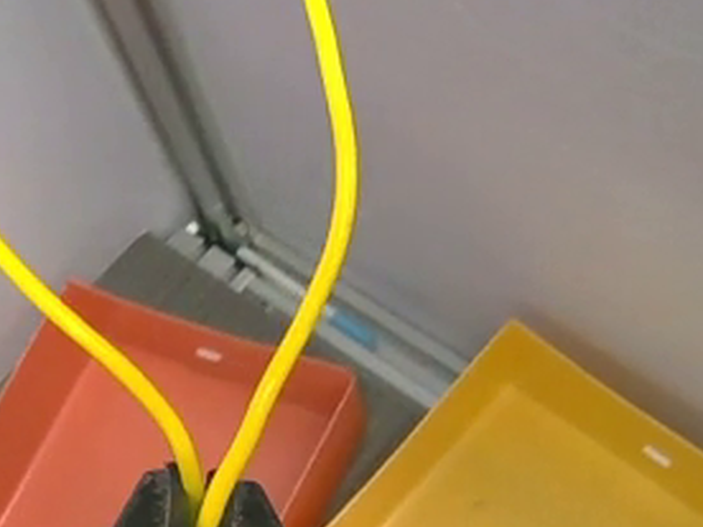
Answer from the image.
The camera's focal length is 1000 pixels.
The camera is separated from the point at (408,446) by 49 cm.
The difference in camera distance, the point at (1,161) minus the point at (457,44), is 13 cm.
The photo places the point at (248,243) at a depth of 67 cm.
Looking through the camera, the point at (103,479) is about 56 cm away.
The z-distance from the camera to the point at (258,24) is 48 cm.
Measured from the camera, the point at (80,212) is 60 cm away.
